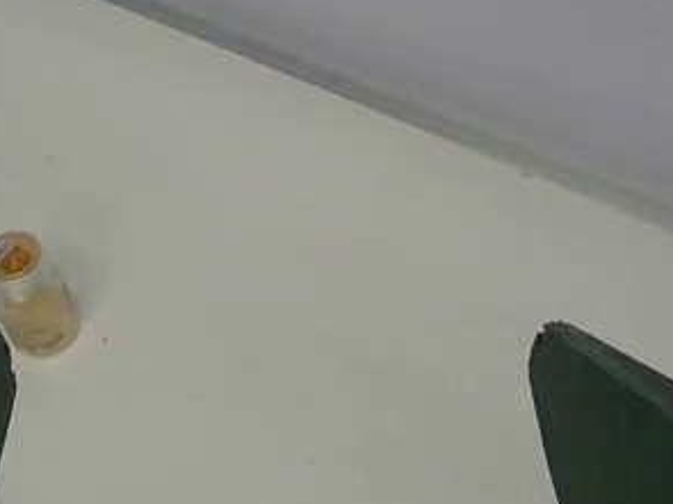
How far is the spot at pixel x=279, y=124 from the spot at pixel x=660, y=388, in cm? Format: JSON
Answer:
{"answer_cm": 64.8}
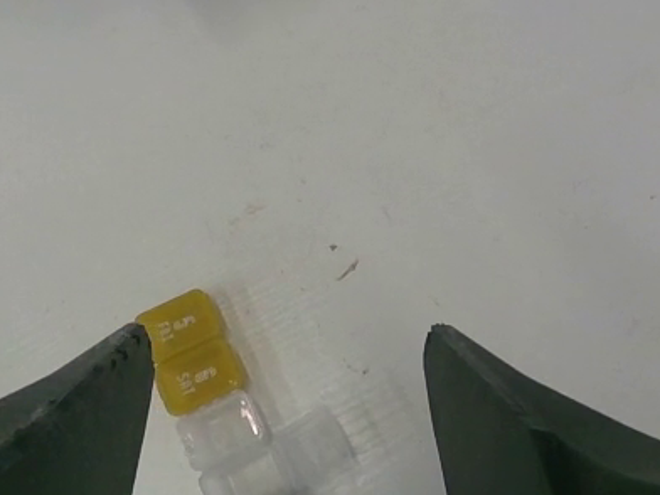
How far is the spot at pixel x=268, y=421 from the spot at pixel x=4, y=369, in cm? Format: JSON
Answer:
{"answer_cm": 15.4}
